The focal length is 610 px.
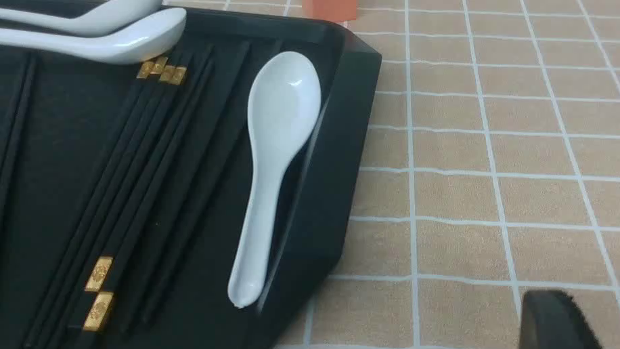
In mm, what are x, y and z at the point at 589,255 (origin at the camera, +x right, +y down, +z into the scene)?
(144, 42, 306)

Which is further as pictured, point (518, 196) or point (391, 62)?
point (391, 62)

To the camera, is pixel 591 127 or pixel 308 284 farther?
pixel 591 127

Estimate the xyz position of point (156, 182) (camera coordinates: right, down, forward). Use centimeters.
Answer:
(-8.3, 0.5, 34.4)

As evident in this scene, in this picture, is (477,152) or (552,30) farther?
(552,30)

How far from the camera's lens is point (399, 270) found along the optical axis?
30.4 cm

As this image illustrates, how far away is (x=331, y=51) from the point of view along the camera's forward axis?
0.429 m

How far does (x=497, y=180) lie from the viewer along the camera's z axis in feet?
1.147

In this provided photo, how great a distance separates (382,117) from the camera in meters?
0.397

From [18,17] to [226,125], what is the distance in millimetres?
187

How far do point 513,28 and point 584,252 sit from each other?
0.754 ft

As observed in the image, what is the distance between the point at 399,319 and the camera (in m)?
0.283

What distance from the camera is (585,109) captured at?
15.58 inches

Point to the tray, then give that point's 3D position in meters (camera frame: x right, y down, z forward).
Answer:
(329, 171), at (0.010, -0.001, 0.303)

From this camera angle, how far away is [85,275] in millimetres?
301

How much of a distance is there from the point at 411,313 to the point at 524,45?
264 mm

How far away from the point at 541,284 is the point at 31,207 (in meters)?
0.266

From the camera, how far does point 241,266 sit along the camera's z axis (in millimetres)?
296
